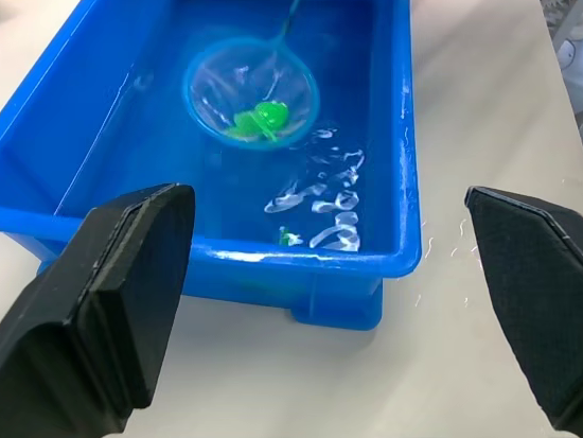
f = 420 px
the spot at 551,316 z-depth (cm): 6.7
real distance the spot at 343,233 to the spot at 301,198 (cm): 3.3
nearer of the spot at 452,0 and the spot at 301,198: spot at 301,198
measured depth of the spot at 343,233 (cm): 24.2
